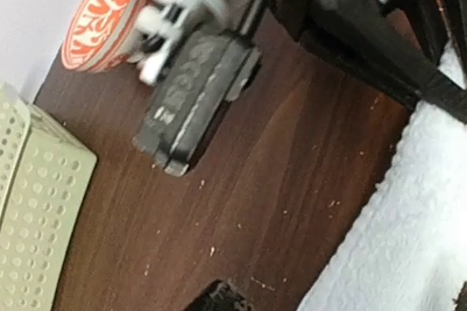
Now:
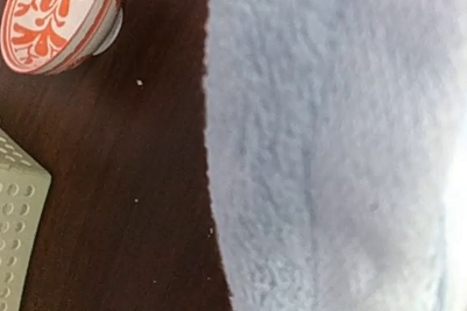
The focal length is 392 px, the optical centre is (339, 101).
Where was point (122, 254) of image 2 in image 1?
[139, 211]
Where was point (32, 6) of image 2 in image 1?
[88, 28]
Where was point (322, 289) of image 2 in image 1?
moved
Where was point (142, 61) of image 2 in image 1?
hidden
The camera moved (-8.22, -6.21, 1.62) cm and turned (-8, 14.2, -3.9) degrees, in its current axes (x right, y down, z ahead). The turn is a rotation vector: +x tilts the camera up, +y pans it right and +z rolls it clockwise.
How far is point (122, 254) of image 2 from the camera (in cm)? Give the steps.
In image 1: (139, 211)
Lens distortion: too large to triangulate
Estimated depth ≈ 21.5 cm
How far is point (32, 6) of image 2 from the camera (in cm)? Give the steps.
In image 1: (88, 28)
Lens distortion: too large to triangulate
Estimated depth ≈ 23.5 cm
